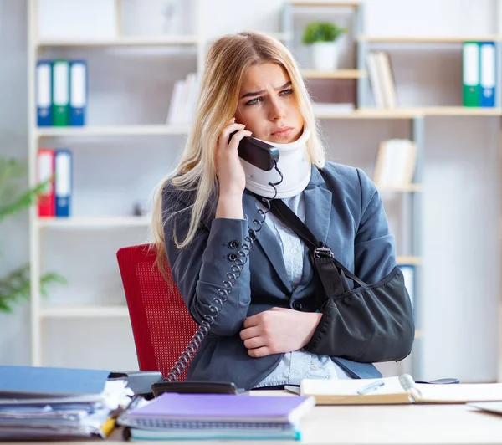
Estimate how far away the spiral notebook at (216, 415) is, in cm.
216.8
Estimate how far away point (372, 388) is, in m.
2.751
